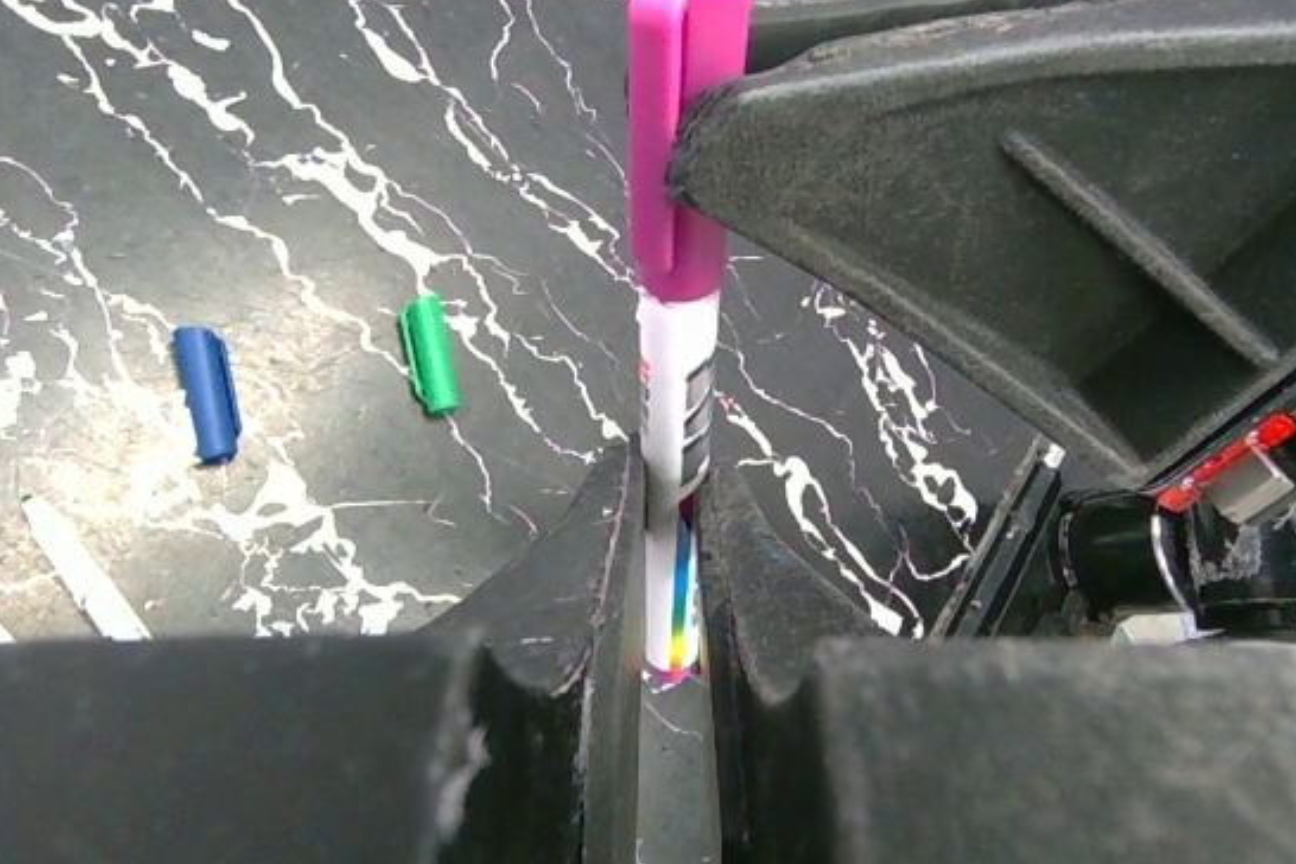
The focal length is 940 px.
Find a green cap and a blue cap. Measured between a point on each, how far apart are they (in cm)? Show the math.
Green cap: at (430, 354), depth ≈ 32.6 cm
Blue cap: at (207, 392), depth ≈ 28.5 cm
Offset in the image plane ≈ 5.9 cm
Depth offset = 32.6 − 28.5 = 4.1 cm
Straight-line distance = √(offset in the image plane² + depth offset²) = √(5.9² + 4.1²) = 7.2 cm
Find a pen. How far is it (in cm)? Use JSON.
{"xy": [665, 388], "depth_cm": 12.3}
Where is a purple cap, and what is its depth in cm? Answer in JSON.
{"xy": [680, 70], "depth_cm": 9.1}
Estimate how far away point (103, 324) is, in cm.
28.4
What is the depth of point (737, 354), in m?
0.408
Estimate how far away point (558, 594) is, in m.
0.089
